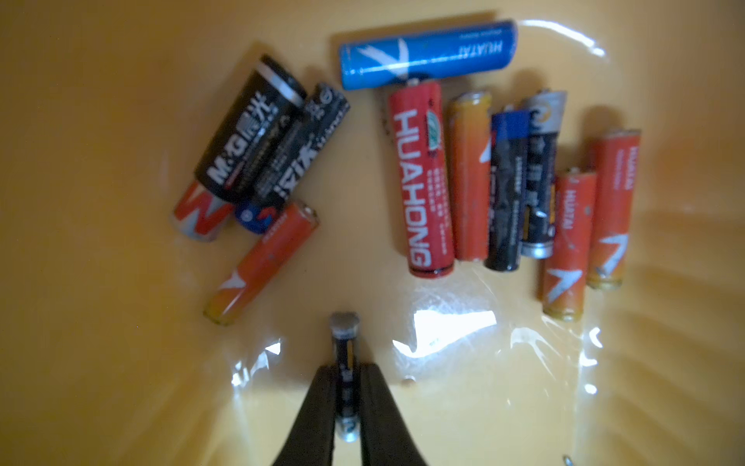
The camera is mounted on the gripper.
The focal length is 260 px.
1. Report the longest visible dimension of the dark battery at (x=327, y=107). Answer in centimetres. Tell me briefly.
Looks like 4.3 centimetres.
2. Whats the length of the blue battery at (x=474, y=49)
Answer in centimetres. Tell me briefly.
That's around 4.2 centimetres.
3. length the black battery at (x=267, y=105) please
Answer in centimetres. Tell me briefly.
3.5 centimetres.
